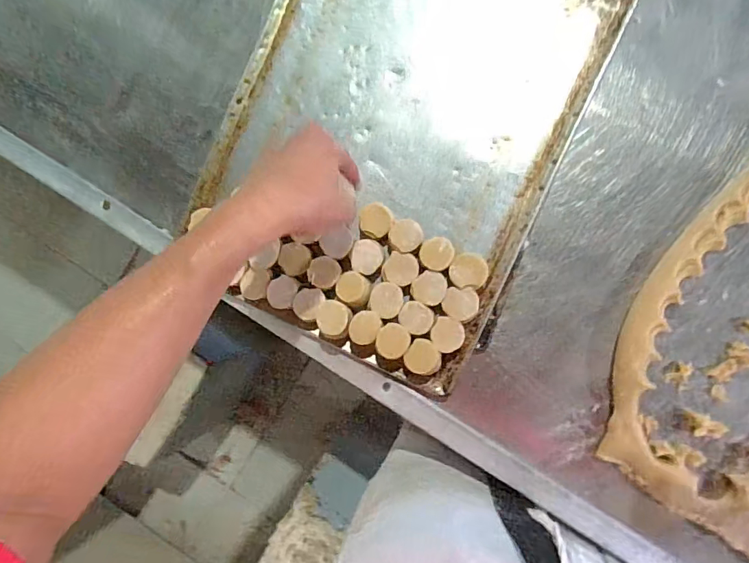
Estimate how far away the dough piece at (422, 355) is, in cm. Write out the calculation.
Opposite edges: (403, 357), (441, 357)
True span: about 3.8 cm
Apparent span = 441 - 403 = 38 px
Focal length: about 460 px
Distance from the camera = focal length * true span / apparent span = 460 * 3.8 / 38 = 46.0 cm
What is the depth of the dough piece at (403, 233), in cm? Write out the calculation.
Opposite edges: (387, 235), (424, 235)
True span: about 3.6 cm
Apparent span = 424 - 387 = 37 px
Distance from the camera = focal length * true span / apparent span = 460 * 3.6 / 37 = 44.8 cm
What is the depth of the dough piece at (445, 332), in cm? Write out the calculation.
Opposite edges: (447, 316), (447, 353)
True span: about 3.6 cm
Apparent span = 353 - 316 = 37 px
Distance from the camera = focal length * true span / apparent span = 460 * 3.6 / 37 = 44.8 cm
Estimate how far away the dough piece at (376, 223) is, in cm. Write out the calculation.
Opposite edges: (376, 202), (376, 239)
True span: about 3.7 cm
Apparent span = 239 - 202 = 37 px
Distance from the camera = focal length * true span / apparent span = 460 * 3.7 / 37 = 46.0 cm
